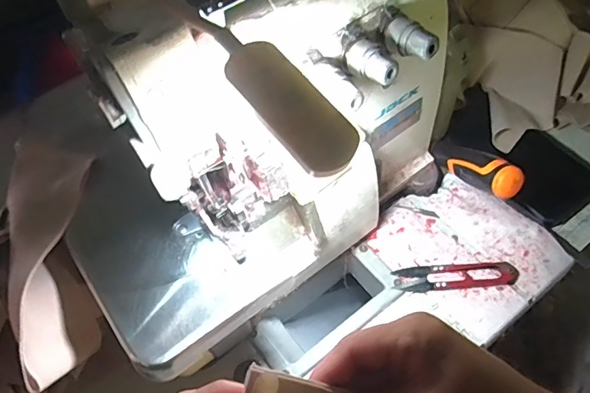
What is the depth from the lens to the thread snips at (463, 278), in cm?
41.8
